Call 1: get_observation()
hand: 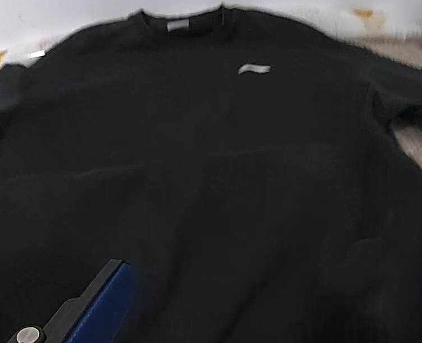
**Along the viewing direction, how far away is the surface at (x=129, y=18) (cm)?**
57.2

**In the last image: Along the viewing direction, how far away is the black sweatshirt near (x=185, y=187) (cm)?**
31.6

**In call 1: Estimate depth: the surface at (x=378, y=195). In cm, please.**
28.2

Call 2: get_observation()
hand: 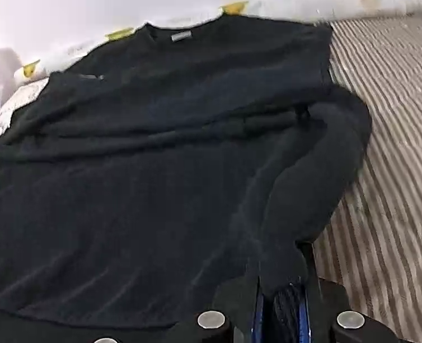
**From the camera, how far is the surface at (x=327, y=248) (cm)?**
24.3

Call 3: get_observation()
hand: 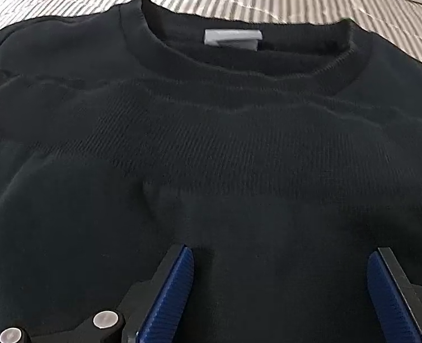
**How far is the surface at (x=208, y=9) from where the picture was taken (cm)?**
27.5

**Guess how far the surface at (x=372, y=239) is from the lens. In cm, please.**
12.2

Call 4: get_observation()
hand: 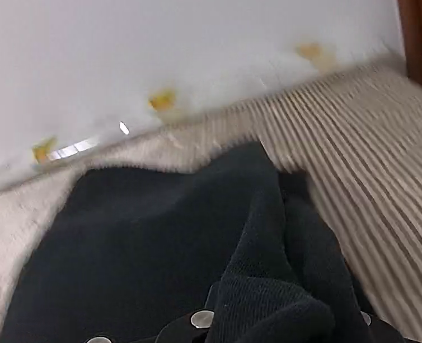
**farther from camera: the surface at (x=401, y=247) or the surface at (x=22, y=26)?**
surface at (x=22, y=26)

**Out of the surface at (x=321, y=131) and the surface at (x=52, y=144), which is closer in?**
surface at (x=321, y=131)

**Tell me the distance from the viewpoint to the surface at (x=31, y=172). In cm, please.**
59.1

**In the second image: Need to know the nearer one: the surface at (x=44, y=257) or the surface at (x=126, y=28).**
surface at (x=44, y=257)

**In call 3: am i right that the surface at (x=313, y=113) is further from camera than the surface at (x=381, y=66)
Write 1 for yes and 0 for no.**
0

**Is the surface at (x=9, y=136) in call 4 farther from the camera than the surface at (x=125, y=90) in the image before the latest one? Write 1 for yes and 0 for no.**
1

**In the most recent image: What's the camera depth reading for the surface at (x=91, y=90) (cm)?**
56.9

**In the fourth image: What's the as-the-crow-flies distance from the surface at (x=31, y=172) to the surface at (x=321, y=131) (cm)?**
50.9

